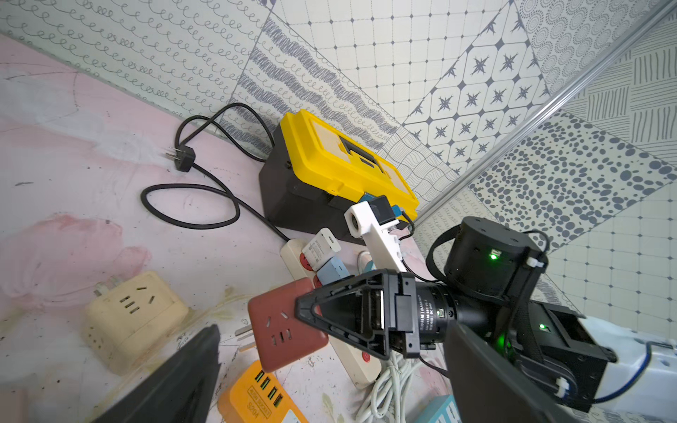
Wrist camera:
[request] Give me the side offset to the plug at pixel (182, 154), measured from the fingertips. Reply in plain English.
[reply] The TCP must translate sideways to align with the plug at pixel (182, 154), by 25 cm left.
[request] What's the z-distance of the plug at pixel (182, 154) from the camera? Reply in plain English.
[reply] The distance from the camera to the plug at pixel (182, 154) is 40 cm.
